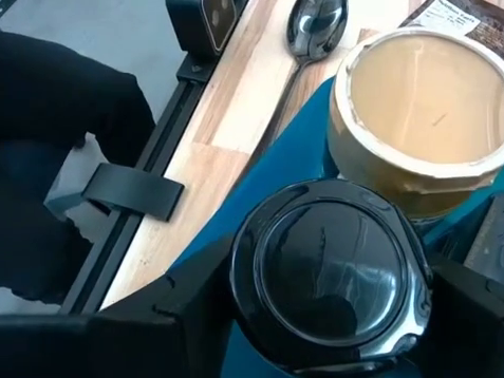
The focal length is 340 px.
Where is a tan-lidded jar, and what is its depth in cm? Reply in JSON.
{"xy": [429, 126], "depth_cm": 9.9}
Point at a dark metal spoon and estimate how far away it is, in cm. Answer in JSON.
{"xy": [317, 20], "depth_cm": 24.9}
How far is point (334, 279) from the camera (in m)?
0.074
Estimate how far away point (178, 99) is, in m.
0.247
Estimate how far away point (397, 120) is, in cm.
10.1
